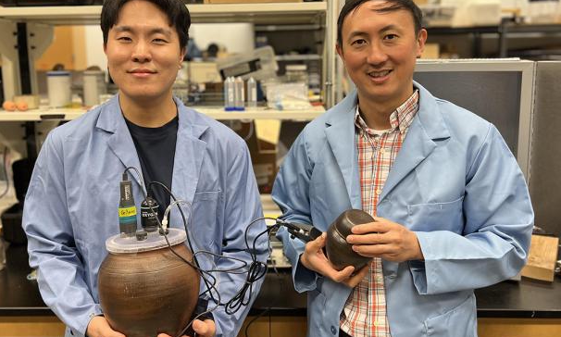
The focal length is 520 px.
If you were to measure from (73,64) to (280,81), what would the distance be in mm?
3710

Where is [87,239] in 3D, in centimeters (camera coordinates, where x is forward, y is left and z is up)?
(126, 48, -18)

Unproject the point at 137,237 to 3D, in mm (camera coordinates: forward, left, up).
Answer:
(1130, 316, -152)

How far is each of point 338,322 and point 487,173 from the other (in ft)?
1.68

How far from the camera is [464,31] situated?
462 centimetres

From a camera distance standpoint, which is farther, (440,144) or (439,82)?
(439,82)

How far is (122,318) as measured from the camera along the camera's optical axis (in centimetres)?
109

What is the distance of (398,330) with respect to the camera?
4.10 feet

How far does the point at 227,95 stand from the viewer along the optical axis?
2.08m

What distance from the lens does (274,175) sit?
8.23 feet

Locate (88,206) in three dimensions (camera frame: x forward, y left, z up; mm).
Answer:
(1260, 474, -95)

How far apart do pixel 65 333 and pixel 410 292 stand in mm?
960

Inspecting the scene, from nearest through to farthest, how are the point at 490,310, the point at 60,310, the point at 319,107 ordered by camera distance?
1. the point at 60,310
2. the point at 490,310
3. the point at 319,107

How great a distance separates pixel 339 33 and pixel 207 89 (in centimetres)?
108

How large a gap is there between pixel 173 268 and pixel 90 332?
0.89 ft

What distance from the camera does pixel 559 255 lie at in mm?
2017

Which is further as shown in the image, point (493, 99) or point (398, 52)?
point (493, 99)

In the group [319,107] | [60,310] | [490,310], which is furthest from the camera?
[319,107]

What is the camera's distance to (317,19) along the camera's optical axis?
2.31 metres

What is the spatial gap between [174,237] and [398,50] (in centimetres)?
67

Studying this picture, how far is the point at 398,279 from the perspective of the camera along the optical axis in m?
1.27

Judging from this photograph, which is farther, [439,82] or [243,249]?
[439,82]

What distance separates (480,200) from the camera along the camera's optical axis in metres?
1.27
